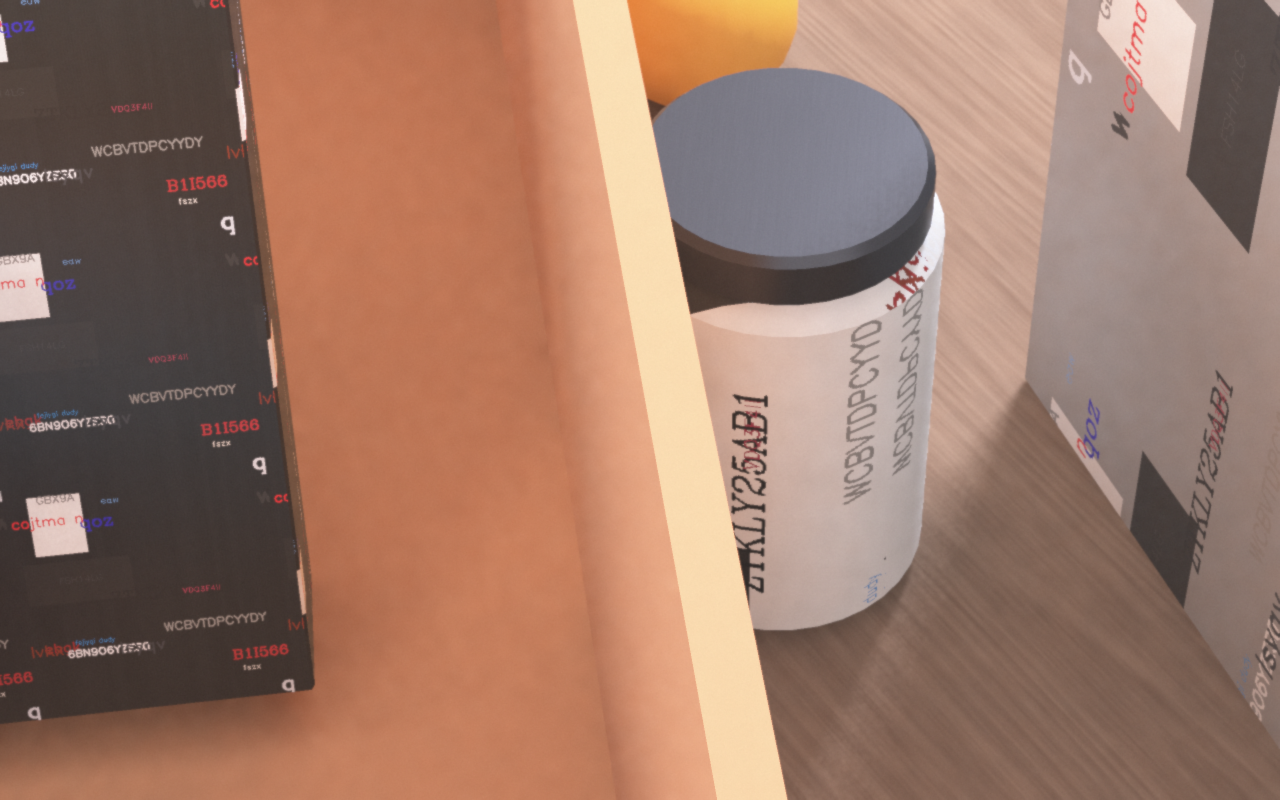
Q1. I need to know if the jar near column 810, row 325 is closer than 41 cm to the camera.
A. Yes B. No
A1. B

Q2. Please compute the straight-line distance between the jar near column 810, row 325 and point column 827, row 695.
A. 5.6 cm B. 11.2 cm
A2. B

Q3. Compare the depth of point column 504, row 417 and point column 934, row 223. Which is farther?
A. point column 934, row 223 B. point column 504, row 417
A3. B

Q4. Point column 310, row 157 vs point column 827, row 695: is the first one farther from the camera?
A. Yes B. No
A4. A

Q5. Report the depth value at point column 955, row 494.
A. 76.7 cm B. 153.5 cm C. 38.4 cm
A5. A

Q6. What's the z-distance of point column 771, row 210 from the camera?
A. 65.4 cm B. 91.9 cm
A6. A

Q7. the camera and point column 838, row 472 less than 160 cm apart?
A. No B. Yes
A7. B

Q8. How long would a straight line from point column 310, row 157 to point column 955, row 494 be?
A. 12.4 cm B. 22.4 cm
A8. B

